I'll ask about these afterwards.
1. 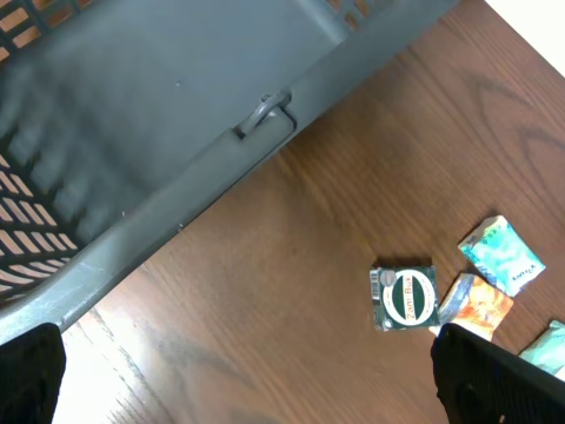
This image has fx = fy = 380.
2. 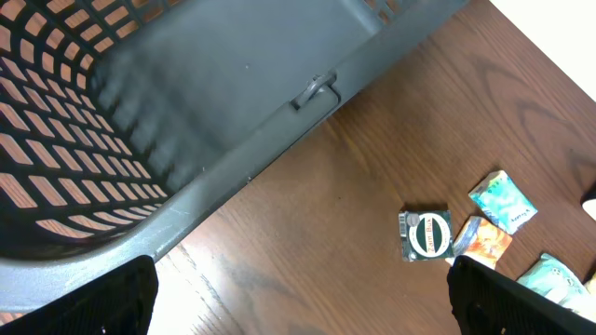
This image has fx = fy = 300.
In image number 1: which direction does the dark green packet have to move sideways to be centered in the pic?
left
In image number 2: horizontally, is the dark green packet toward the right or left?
right
